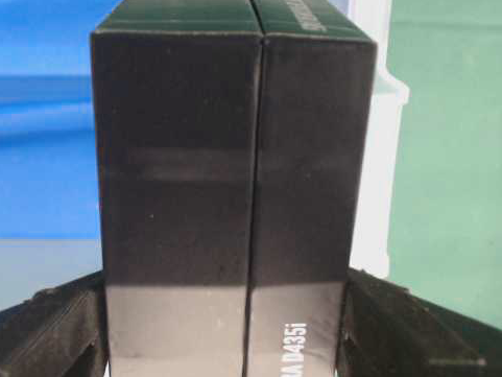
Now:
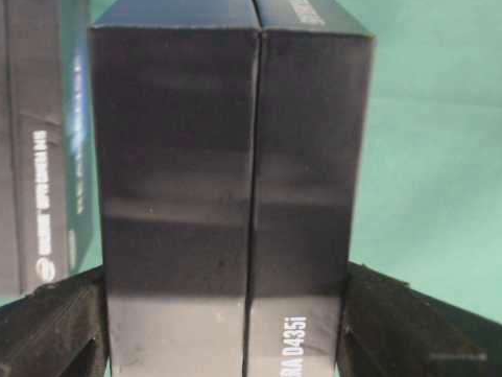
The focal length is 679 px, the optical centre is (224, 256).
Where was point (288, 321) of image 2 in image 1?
moved
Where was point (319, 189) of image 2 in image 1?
moved
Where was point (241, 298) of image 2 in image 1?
moved
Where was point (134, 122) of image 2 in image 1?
moved
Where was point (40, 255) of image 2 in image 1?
out of view
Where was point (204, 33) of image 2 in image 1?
moved
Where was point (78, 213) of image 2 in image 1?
out of view
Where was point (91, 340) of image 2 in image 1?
on the gripper
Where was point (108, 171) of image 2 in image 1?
moved
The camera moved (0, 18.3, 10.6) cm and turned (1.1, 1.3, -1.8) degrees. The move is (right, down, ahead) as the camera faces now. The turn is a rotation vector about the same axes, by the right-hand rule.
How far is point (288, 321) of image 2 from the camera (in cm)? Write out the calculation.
Same point in image 1: it moved, so can't triangulate
Depth by eye ~ 14.8 cm
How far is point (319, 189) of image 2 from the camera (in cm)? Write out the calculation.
Same point in image 1: it moved, so can't triangulate
Depth by eye ~ 13.4 cm
